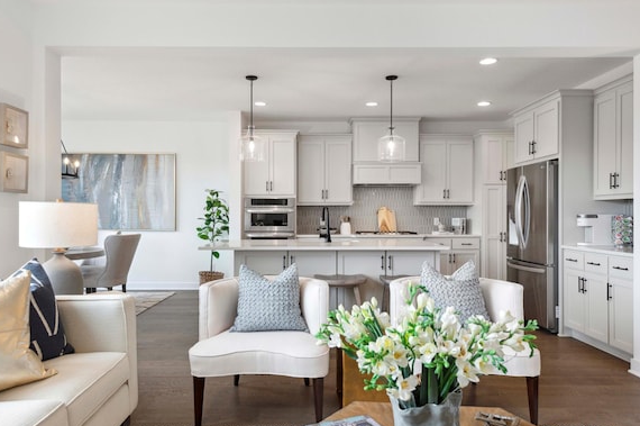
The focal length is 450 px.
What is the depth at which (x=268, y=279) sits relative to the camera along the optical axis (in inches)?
112

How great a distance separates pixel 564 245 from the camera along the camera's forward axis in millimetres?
4393

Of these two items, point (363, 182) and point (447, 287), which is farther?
point (363, 182)

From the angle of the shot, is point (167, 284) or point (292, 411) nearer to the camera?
point (292, 411)

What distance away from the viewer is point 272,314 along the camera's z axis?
8.46ft

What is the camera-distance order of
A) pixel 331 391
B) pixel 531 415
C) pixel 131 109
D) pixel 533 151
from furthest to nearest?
pixel 131 109 → pixel 533 151 → pixel 331 391 → pixel 531 415

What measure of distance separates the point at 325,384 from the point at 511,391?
1.20 metres

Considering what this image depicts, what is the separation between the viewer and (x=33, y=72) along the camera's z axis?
9.98ft

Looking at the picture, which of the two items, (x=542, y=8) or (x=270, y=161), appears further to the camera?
(x=270, y=161)

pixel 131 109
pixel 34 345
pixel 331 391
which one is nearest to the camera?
pixel 34 345

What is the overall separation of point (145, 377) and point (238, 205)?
10.3 feet

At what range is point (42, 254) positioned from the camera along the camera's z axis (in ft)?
10.2

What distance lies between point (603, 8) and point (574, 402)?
263cm

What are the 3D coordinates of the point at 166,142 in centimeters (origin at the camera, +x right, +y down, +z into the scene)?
(-227, -105, 655)

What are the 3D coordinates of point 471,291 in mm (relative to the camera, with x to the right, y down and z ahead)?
(871, 455, 2589)

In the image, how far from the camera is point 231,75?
14.7 feet

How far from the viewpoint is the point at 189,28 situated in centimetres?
308

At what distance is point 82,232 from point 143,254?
425 centimetres

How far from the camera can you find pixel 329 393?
281 centimetres

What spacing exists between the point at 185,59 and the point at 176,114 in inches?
89.2

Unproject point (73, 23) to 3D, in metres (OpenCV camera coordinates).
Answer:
(-1.71, -1.31, 3.07)

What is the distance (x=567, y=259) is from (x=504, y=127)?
9.42 feet

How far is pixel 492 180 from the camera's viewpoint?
626 cm
